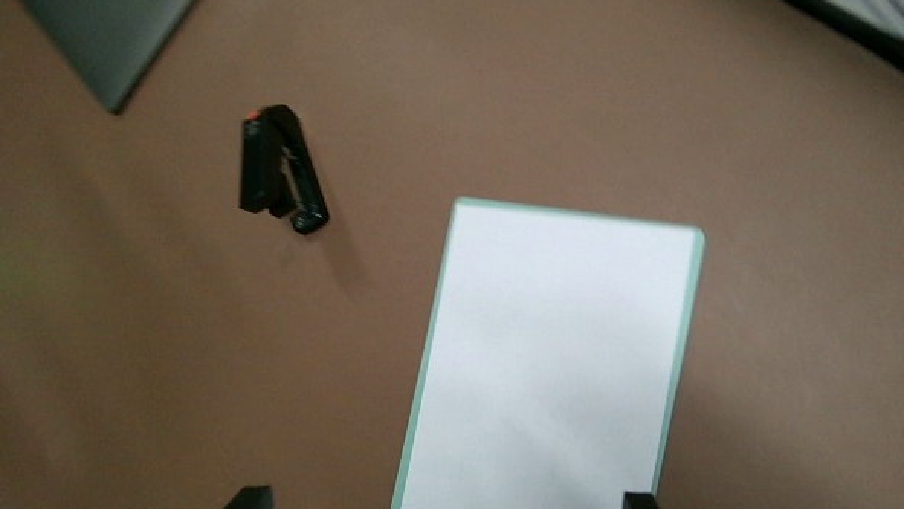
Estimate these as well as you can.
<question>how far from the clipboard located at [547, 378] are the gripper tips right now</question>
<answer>About 13.4 in straight-line.</answer>
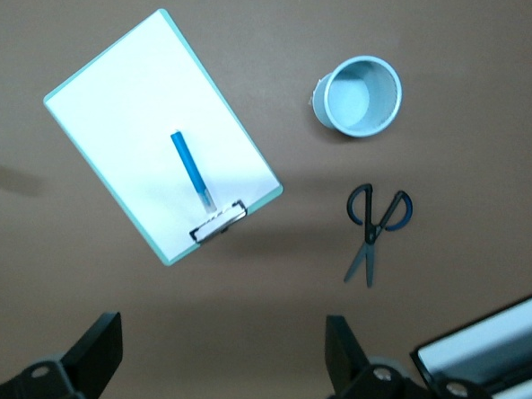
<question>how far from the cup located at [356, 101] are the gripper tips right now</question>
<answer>About 16.3 in straight-line.</answer>
